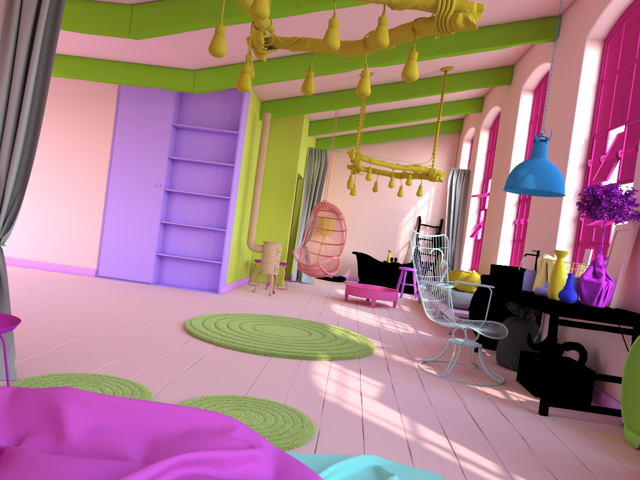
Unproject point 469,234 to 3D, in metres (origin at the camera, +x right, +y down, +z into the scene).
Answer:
(2.93, -0.24, 10.89)

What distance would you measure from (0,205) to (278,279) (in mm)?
6870

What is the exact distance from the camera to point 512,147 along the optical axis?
8281 millimetres

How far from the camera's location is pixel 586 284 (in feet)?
13.6

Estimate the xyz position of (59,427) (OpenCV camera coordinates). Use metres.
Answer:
(-0.79, 0.55, 1.68)

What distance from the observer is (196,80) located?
7.11m

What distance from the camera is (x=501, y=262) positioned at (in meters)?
8.32

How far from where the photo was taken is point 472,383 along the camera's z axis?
15.2ft

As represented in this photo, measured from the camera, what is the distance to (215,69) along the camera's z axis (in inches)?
279

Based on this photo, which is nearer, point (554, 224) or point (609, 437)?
point (609, 437)

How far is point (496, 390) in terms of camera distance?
4.53 meters

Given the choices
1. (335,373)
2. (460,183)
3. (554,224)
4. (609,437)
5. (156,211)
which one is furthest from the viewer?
(460,183)

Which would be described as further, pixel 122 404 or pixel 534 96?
pixel 534 96

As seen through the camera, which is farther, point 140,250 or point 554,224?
point 140,250

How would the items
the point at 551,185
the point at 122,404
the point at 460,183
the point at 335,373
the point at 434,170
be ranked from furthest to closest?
the point at 460,183 > the point at 434,170 > the point at 551,185 > the point at 335,373 > the point at 122,404

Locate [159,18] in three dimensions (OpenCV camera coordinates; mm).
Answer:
(-1468, -2087, 5075)

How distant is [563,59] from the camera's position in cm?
655

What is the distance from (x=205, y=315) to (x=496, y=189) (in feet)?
17.5

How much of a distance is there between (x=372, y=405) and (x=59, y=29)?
309 cm

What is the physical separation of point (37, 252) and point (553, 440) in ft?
24.2

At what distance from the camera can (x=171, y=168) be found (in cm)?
820

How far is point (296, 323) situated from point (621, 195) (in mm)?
3419

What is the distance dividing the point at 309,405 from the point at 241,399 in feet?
1.47
